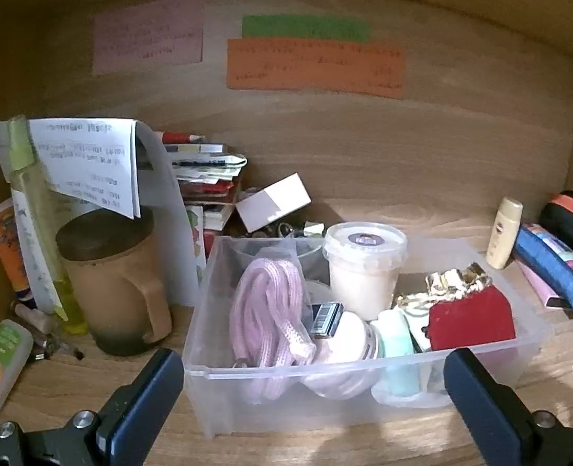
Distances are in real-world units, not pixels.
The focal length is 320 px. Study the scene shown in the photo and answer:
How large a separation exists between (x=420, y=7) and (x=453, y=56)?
0.075m

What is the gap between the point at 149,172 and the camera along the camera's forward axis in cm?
24.3

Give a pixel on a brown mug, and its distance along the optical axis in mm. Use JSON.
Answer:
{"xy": [116, 284], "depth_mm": 217}

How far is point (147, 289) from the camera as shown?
8.07 inches

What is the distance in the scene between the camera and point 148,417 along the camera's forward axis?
74 millimetres

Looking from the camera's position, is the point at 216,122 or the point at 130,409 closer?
the point at 130,409

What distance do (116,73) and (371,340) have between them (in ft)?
1.311

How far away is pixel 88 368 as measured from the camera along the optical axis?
0.770 ft

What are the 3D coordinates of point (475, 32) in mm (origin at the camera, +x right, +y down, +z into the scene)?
(232, -267, 303)

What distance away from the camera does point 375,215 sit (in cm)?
40.9

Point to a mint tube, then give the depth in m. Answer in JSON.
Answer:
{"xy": [394, 341], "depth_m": 0.218}

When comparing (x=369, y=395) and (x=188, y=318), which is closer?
(x=369, y=395)

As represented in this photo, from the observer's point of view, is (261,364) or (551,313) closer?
(261,364)

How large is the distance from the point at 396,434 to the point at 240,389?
0.120 m

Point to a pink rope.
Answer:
[269, 304]

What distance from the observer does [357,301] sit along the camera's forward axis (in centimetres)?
24.1

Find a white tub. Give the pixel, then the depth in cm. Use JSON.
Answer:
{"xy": [364, 262], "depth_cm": 22.3}

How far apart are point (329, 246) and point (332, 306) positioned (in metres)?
0.045

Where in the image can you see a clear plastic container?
(531, 329)

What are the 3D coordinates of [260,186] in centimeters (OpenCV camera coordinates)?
(-3.2, -5.7, 39.1)

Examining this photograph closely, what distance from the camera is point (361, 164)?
0.383 meters

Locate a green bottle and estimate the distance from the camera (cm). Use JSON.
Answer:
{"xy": [39, 225], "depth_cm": 22.2}

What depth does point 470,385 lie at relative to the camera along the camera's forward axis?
0.078 meters
